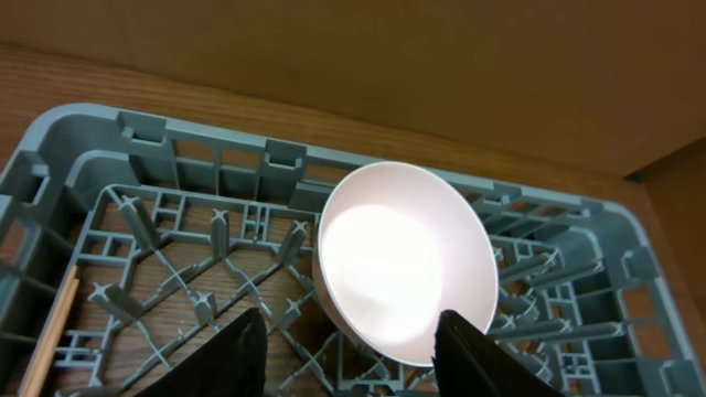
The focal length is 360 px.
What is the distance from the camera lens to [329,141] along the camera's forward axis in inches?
15.61

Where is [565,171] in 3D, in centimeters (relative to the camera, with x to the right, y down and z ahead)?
(29.9, -3.5, 49.4)

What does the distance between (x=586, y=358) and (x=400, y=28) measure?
36.0 cm

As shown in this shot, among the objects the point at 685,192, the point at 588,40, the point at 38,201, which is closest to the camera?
the point at 38,201

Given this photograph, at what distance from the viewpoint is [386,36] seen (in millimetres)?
321

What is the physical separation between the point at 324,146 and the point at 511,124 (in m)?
0.22

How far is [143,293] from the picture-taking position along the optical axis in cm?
27.3

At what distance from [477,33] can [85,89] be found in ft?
1.21

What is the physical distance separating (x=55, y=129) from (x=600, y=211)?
0.43 metres

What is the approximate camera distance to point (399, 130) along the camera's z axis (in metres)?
0.43

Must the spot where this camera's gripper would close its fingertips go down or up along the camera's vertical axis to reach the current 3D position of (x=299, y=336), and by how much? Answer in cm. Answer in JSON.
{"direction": "down", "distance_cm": 7.7}

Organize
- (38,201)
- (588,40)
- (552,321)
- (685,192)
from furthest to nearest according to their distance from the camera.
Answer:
(685,192)
(588,40)
(552,321)
(38,201)

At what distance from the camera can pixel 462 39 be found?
0.32 m

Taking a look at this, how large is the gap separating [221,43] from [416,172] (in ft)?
0.75

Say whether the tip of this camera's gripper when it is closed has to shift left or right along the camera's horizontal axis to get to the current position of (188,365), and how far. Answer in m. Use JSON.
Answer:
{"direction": "left", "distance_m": 0.029}

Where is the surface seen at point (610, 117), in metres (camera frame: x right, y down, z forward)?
(0.302, -0.092, 0.411)

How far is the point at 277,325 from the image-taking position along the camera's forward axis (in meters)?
0.28

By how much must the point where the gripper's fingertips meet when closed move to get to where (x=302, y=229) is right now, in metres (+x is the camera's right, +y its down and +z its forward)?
(-0.031, -0.013, 0.141)

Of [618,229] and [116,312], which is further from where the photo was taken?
[618,229]

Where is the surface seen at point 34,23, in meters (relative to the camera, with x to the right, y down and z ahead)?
(-0.282, -0.155, 0.318)

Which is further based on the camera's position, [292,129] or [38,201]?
[292,129]

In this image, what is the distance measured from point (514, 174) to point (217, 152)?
370mm

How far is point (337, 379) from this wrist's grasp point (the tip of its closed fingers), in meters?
0.21

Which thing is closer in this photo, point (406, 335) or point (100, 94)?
point (406, 335)

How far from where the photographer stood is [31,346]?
0.23 meters

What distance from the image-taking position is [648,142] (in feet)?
1.48

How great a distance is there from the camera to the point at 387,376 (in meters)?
0.28
